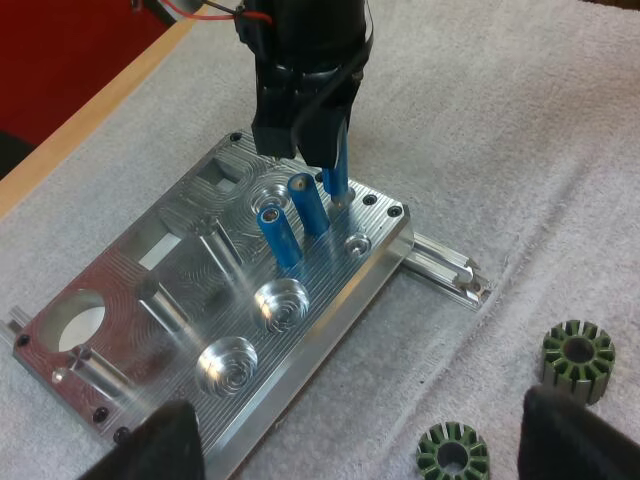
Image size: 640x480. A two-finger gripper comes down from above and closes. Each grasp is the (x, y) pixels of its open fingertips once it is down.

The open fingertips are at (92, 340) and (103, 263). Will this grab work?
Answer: No

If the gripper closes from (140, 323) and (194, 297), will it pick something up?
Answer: Yes

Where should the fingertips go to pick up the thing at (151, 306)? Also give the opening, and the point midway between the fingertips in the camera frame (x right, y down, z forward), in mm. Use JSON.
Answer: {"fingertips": [[144, 332], [191, 293]], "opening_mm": 39, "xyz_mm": [-108, 41, 402]}

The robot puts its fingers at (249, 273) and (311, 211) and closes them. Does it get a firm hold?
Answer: No

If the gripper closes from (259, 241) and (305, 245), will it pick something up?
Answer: Yes

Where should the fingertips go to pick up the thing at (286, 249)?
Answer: [[256, 241], [309, 242]]

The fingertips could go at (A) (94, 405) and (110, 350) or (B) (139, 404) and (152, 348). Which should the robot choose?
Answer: A

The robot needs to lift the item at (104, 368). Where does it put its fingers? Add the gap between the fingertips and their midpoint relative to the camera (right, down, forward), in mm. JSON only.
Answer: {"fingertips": [[96, 404], [107, 351]], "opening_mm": 35, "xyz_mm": [-143, 78, 381]}

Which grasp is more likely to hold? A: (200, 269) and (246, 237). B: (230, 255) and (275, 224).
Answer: A

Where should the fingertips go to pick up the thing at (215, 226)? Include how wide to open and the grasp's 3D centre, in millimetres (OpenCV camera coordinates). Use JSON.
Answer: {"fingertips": [[199, 267], [247, 238]], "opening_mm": 38, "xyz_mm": [-75, 1, 422]}

